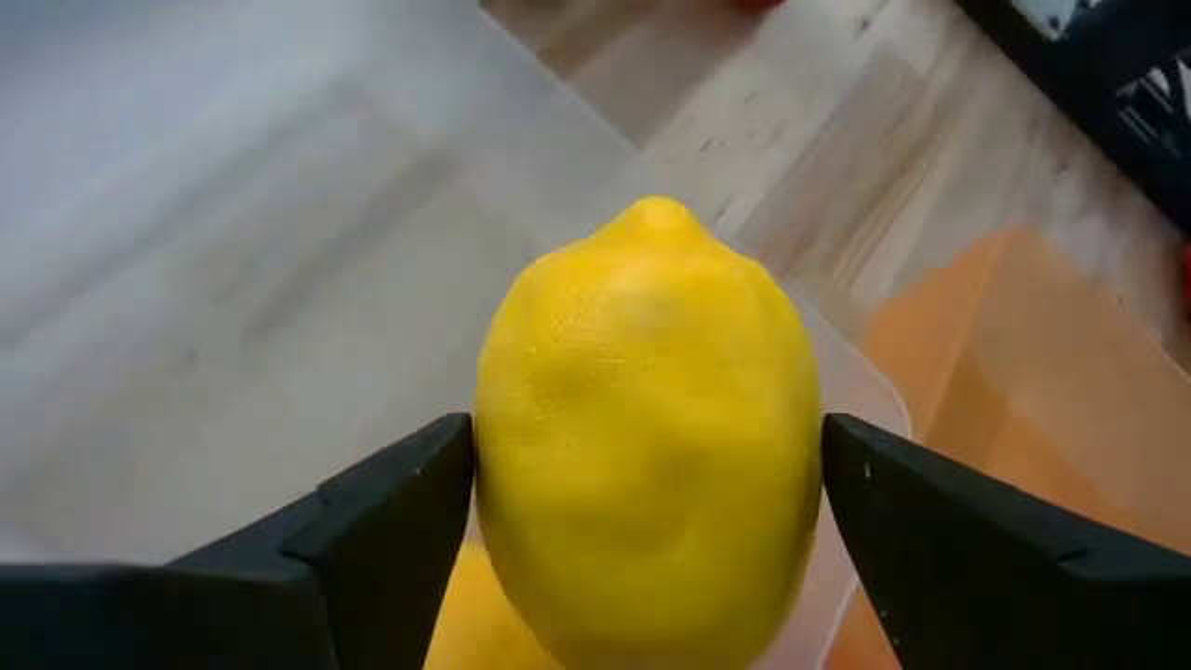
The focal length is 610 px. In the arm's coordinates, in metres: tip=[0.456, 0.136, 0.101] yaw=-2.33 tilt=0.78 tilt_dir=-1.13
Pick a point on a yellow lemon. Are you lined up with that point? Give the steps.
Yellow lemon: at (648, 428)
Spot straight below the gripper: (655, 445)
Gap right in the image ≈ -0.009 m
Gap up in the image ≈ -0.002 m
Image right, in the arm's axes = (cos(yaw), sin(yaw)) = (cos(-2.33), sin(-2.33)) = (-0.688, -0.725)
Image up, in the arm's axes = (-sin(yaw), cos(yaw)) = (0.725, -0.688)
Move = gap right × image right + gap up × image up = -0.009 × (-0.688, -0.725) + (-0.002) × (0.725, -0.688) = (0.005, 0.008) m
New position = tip + move = (0.456, 0.136) + (0.005, 0.008) = (0.461, 0.144) m
Length of the move = √(0.005² + 0.008²) = 0.009 m
Lined up (within 0.02 m)? 0.009 < 0.02, so yes
